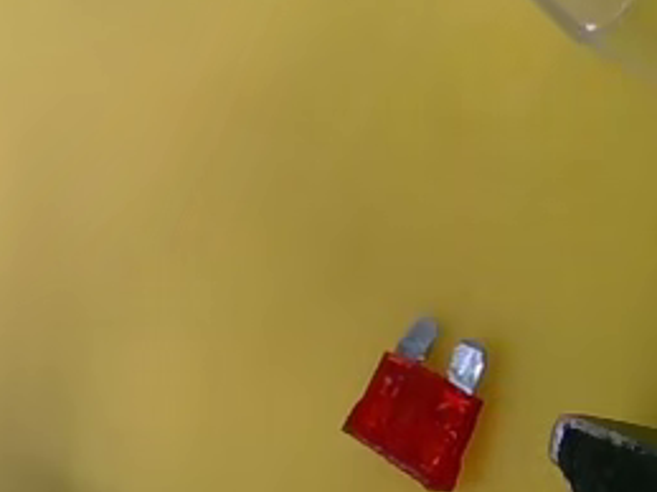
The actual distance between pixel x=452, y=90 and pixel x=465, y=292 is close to 2.8 cm.
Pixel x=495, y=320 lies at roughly 12.8 cm from the camera.
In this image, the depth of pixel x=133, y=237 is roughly 20.4 cm.
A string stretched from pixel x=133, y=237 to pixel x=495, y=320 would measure 9.8 cm.
